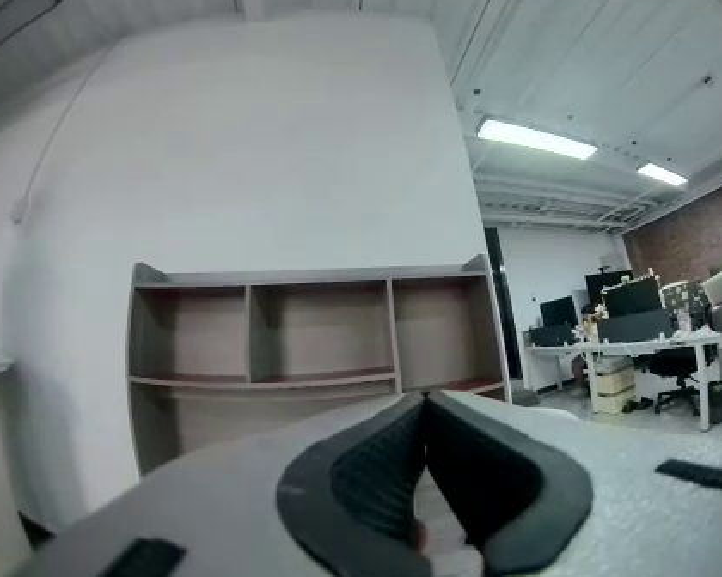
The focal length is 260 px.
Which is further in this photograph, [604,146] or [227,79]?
[604,146]

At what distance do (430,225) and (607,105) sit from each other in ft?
8.422

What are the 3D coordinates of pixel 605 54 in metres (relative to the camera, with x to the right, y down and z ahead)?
(1.715, -1.751, 0.909)

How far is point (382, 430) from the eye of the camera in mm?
78

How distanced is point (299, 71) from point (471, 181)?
2.739 feet

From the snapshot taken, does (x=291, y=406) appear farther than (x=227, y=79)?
No

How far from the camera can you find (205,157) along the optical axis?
0.769 metres

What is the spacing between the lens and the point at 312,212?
74.4cm

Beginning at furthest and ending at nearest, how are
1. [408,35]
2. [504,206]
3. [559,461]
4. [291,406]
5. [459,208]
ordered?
[504,206], [408,35], [459,208], [291,406], [559,461]

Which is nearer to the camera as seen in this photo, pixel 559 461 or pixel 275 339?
pixel 559 461

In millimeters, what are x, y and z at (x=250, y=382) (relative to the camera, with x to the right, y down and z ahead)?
(-233, 194, 530)

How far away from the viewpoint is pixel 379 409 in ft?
0.303

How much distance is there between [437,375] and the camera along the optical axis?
0.666m

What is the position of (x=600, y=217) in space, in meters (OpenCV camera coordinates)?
(4.406, -1.283, 3.424)

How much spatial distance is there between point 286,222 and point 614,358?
3185 millimetres

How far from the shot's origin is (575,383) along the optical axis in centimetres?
306.5

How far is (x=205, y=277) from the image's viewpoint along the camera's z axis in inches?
26.85

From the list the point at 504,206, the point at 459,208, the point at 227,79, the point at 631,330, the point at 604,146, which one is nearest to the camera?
the point at 459,208

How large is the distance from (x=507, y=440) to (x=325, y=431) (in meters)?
0.054

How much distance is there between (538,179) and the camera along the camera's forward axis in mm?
2540

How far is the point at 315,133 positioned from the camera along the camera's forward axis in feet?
2.632

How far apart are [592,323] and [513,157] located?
2124mm

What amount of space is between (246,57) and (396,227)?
3.434 ft
